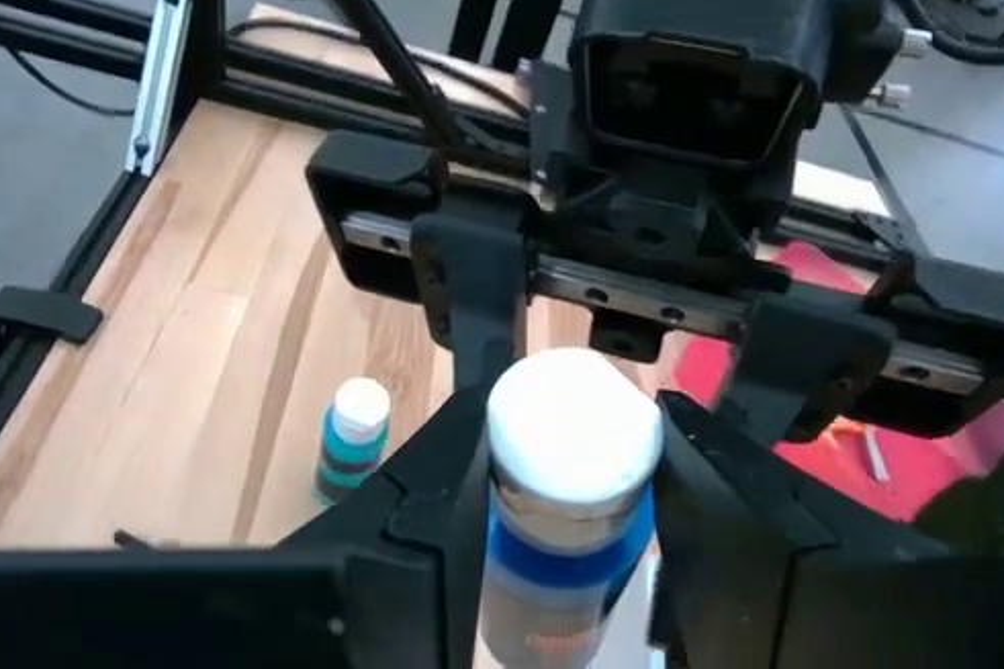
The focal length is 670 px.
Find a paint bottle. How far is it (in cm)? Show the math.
Position in the image: (354, 434)
Edge pixels: (321, 436), (384, 446)
Span in the image = √((384 − 321)² + (446 − 436)²) = 64 px
Actual span ≈ 3.3 cm
Distance from the camera = focal length × actual span ÷ span in the image = 670 × 3.3 ÷ 64 = 34.5 cm
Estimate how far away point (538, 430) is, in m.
0.099
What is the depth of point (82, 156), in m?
1.654
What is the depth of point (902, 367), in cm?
16.3
